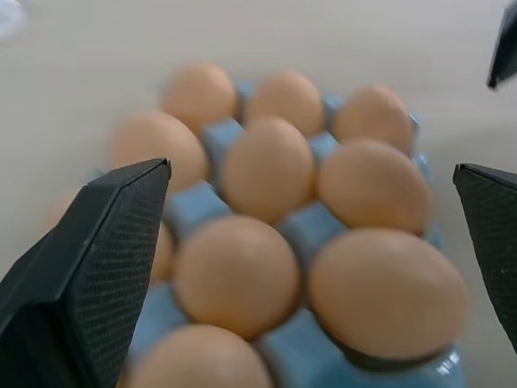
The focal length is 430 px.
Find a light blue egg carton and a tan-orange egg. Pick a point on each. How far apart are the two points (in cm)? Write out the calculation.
Light blue egg carton: at (313, 373), depth: about 11.4 cm
Tan-orange egg: at (201, 365), depth: about 10.3 cm
Offset in the image plane: about 2.9 cm
Depth offset = 11.4 - 10.3 = 1.1 cm
Total distance = sqrt(offset in the image plane^2 + depth offset^2) = sqrt(2.9^2 + 1.1^2) = 3.1 cm
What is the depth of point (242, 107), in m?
0.222
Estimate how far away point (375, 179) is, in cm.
15.8
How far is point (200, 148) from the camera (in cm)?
18.7
